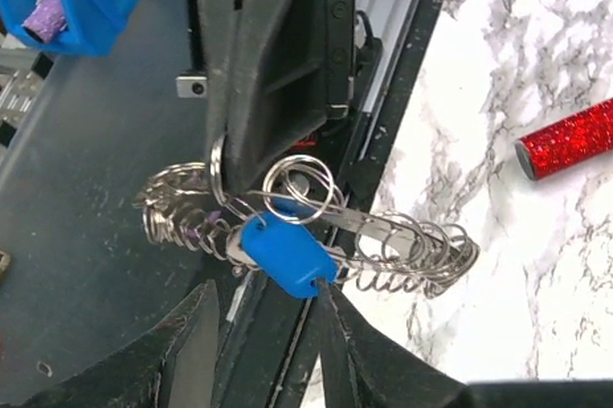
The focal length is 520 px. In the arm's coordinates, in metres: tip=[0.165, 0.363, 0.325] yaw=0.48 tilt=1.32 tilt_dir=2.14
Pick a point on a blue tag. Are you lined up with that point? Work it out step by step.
Blue tag: pixel (286, 251)
Spot straight below the gripper: (409, 404)
Error right in the picture ≈ 0.002 m
Error up in the picture ≈ 0.017 m
Picture right, in the arm's axes = (cos(yaw), sin(yaw)) = (cos(0.48), sin(0.48)) = (0.887, 0.462)
Picture up, in the arm's axes = (-sin(yaw), cos(yaw)) = (-0.462, 0.887)
Move = error right · picture right + error up · picture up = 0.002 · (0.887, 0.462) + 0.017 · (-0.462, 0.887) = (-0.006, 0.016) m
New position = tip + move = (0.165, 0.363) + (-0.006, 0.016) = (0.159, 0.379) m
Distance to move = √((-0.006)² + 0.016²) = 0.017 m
Lined up (within 0.02 m)? 0.017 < 0.02, so yes
